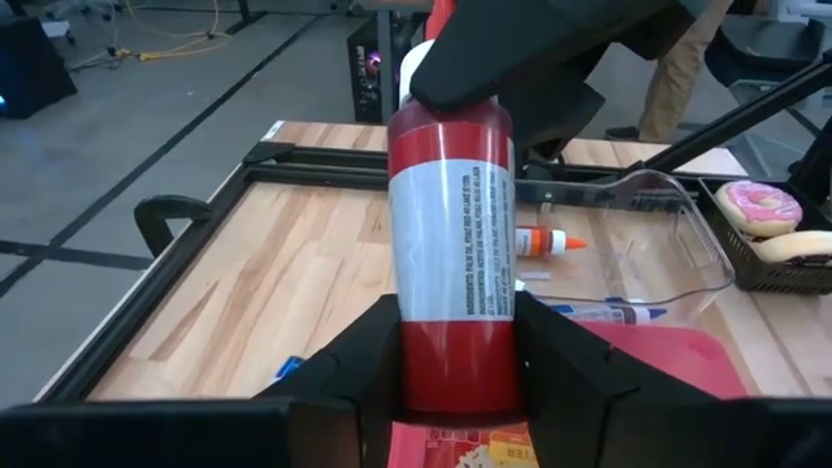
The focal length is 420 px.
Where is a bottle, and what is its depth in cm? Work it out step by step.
Location: (449, 148)
Edge pixels: (449, 113), (457, 421)
Size in pixels = √((457 - 449)² + (421 - 113)²) = 308 px
Real size ≈ 7.0 cm
Depth = focal length × real size / size in pixels = 420 × 7.0 / 308 = 9.5 cm
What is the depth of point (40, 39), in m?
2.928
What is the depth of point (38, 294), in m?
1.659
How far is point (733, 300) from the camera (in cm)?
44.2
